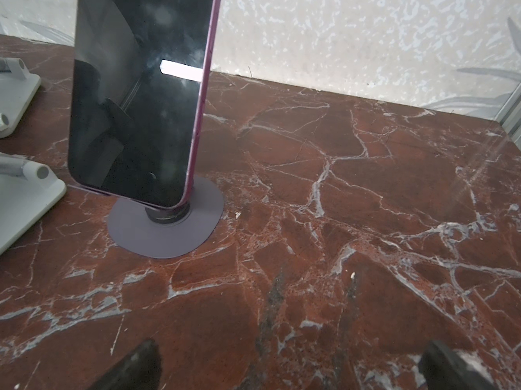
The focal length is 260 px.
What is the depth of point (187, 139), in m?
0.145
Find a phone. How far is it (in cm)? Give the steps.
Position in the image: (147, 9)
Opposite edges: (73, 78), (206, 88)
Size in the image = √((206 − 73)² + (88 − 78)²) = 133 px
True size ≈ 7.2 cm
Depth = focal length × true size ÷ size in the image = 260 × 7.2 ÷ 133 = 14.1 cm
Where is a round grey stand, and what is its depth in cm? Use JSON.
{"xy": [150, 239], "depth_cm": 19.6}
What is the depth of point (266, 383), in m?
0.148
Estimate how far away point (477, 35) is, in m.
0.365
